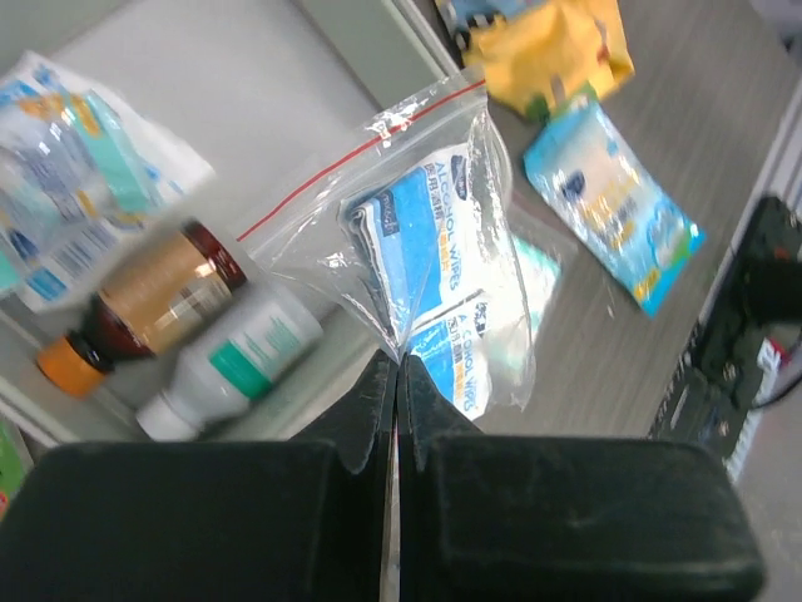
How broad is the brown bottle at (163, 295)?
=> 4 cm
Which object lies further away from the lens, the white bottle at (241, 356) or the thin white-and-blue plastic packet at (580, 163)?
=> the thin white-and-blue plastic packet
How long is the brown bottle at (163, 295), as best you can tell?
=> 10 cm
